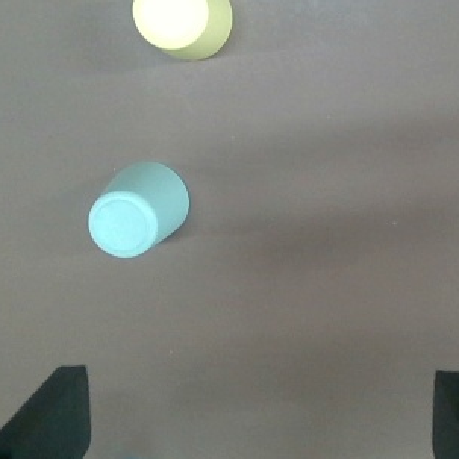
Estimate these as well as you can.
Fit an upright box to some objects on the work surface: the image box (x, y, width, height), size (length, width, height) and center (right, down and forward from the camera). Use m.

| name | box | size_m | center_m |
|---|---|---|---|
| light blue cup | [88, 162, 101, 96] | [0.066, 0.062, 0.085] | [-0.073, -0.023, 0.520] |

